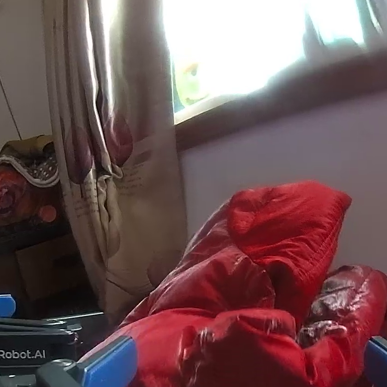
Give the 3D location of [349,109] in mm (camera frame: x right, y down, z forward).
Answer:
(245, -141, 556)

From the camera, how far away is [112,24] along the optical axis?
2.866 ft

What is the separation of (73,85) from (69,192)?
0.913 ft

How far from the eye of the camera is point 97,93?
0.877 metres

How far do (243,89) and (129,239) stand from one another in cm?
42.2

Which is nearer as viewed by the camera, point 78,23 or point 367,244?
point 367,244

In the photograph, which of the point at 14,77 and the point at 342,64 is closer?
the point at 342,64

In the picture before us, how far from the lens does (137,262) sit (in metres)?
0.850

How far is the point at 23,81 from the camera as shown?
157.4 centimetres

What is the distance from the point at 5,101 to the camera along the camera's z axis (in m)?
1.543

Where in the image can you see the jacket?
(256,297)

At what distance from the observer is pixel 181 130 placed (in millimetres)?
876

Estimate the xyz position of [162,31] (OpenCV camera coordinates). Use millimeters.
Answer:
(-87, -409, 881)

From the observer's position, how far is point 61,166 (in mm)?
991

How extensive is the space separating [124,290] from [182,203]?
0.251m

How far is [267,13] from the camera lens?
775mm

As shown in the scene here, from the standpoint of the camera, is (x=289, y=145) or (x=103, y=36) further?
(x=103, y=36)

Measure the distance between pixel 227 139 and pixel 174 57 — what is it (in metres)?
0.324
